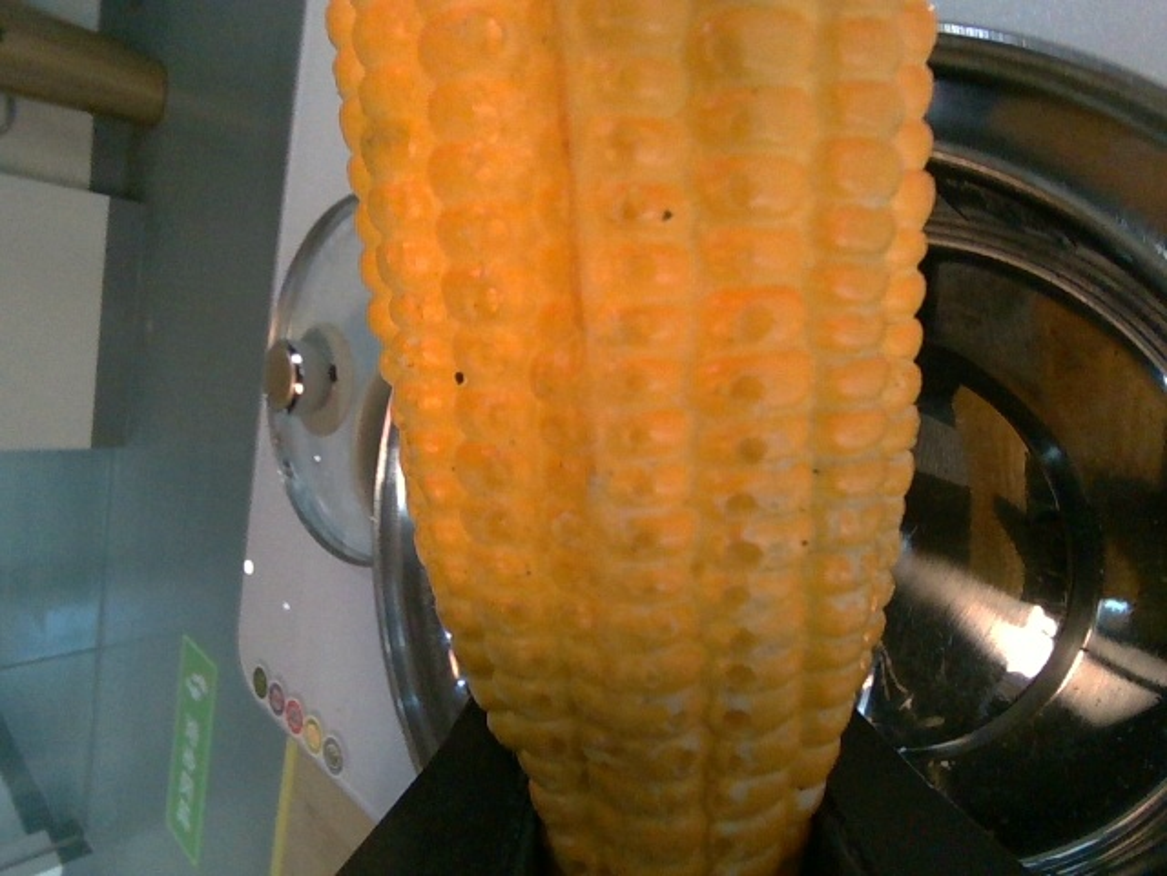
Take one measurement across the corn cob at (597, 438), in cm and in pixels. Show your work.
Actual size ~ 4.5 cm
Edges: (402, 438), (916, 438)
Size in the image = 916 - 402 = 514 px
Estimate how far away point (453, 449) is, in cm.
6.1
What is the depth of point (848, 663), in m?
0.063
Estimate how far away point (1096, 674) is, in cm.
19.4
